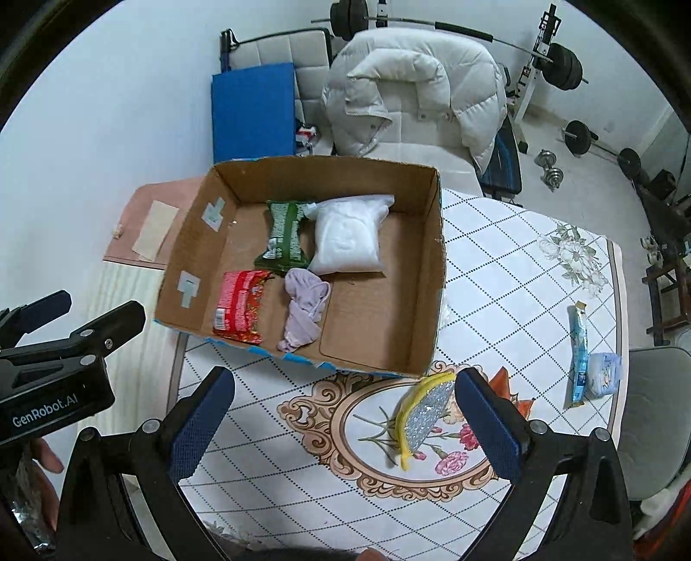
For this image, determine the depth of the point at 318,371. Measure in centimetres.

roughly 34.3 centimetres

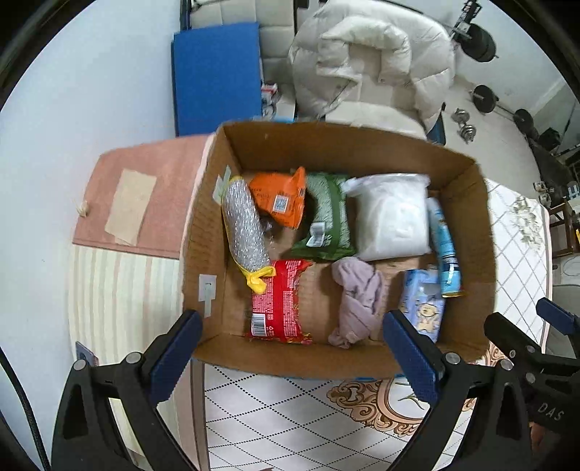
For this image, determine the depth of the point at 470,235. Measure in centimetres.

roughly 22.0 centimetres

